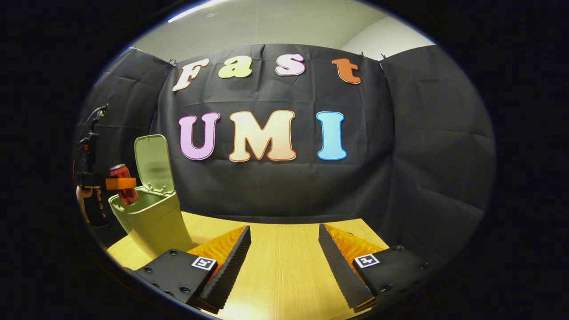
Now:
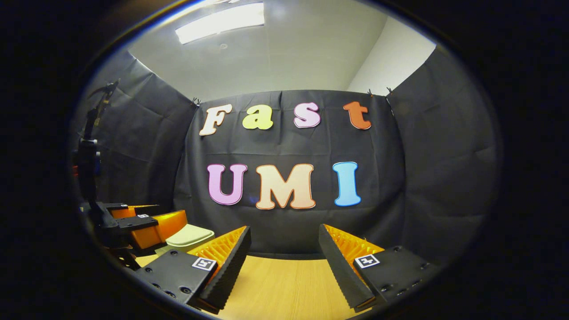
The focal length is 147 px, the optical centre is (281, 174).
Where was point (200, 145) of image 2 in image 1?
[173, 100]
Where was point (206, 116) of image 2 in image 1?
[181, 72]
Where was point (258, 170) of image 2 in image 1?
[231, 117]
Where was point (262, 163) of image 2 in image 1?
[236, 110]
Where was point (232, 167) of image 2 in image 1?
[204, 116]
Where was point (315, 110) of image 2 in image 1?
[300, 60]
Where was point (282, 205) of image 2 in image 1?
[259, 156]
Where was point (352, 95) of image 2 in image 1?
[342, 53]
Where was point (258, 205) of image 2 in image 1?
[232, 157]
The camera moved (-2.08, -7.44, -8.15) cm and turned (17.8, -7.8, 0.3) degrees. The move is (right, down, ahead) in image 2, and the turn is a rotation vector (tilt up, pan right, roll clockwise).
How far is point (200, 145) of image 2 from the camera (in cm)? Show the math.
Match in image 1: (173, 100)
Lens distortion: too large to triangulate
Depth ≈ 102.7 cm
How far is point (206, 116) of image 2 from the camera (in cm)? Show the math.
Match in image 1: (181, 72)
Lens distortion: too large to triangulate
Depth ≈ 109.3 cm
